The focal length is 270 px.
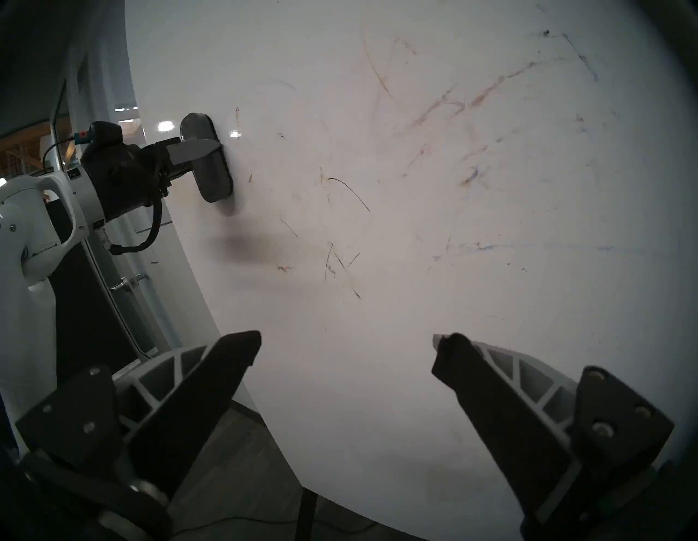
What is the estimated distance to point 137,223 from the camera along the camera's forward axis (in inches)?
51.64

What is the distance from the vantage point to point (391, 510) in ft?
1.847

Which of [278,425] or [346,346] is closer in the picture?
[346,346]

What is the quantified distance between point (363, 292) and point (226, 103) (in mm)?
297

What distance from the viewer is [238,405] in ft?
5.231

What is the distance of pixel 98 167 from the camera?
0.782 ft

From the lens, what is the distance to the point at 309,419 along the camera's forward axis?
540 millimetres

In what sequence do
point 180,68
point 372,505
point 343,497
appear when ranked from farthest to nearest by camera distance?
point 343,497 → point 372,505 → point 180,68

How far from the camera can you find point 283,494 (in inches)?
42.19

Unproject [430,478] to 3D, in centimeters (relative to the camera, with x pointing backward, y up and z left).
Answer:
(-42.2, -38.3, -15.2)

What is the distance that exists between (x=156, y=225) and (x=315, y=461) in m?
0.667

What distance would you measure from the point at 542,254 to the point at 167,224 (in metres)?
1.333

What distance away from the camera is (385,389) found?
37.8cm

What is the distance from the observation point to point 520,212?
8.14 inches

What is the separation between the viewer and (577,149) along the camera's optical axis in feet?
0.546

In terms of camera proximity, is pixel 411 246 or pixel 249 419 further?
pixel 249 419

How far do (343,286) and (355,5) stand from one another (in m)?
0.294

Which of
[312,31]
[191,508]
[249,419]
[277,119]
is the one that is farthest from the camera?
[249,419]

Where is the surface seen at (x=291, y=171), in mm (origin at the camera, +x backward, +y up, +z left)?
(-308, 111, 64)

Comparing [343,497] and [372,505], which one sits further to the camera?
[343,497]

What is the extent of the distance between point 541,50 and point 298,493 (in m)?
1.550

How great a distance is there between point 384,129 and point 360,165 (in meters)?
0.042

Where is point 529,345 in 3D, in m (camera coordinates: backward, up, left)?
(-0.245, -0.081, -0.185)
